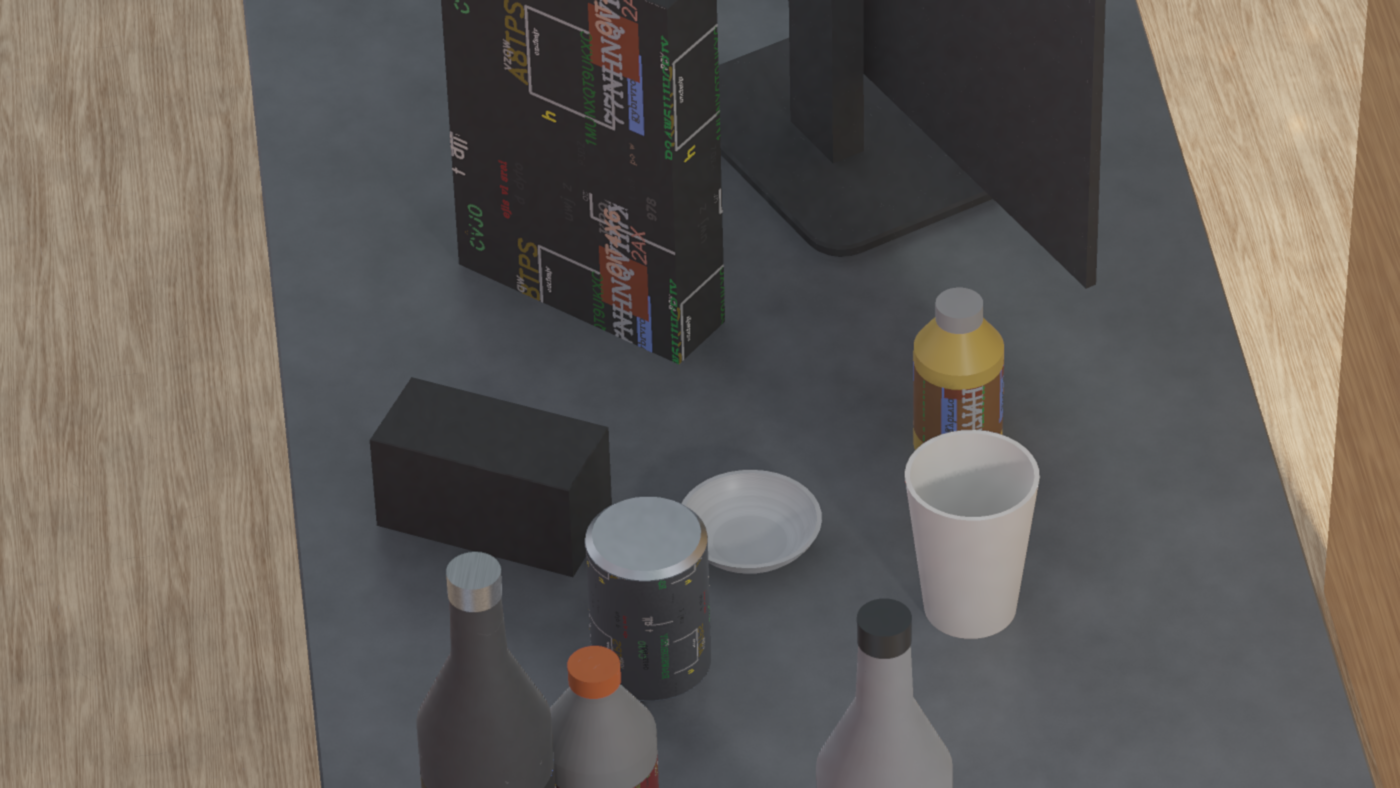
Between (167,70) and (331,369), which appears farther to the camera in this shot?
(167,70)

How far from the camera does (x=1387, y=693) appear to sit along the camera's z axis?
4.28 metres

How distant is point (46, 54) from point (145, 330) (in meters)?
0.42

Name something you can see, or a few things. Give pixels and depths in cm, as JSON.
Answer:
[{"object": "bottle", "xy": [957, 370], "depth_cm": 341.4}, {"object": "cup", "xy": [971, 528], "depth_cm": 327.6}]

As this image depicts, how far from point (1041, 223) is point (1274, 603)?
0.31 metres

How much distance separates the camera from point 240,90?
16.558 ft

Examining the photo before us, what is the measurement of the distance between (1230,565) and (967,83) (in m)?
0.37

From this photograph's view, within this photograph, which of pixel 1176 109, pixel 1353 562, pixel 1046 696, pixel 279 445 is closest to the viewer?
pixel 1046 696

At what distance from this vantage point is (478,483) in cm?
338.0

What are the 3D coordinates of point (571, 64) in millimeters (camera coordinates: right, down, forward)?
(-82, -210, 3444)

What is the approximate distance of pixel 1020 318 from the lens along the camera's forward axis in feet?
11.75

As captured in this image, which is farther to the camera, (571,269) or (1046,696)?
(571,269)

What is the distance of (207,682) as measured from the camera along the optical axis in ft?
14.62

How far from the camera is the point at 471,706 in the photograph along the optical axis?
300.7cm

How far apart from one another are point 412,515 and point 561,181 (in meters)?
0.25

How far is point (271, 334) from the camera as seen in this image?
4784mm

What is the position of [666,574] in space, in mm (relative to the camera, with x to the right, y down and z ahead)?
(-20, 108, 3247)

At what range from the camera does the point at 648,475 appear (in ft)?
11.39
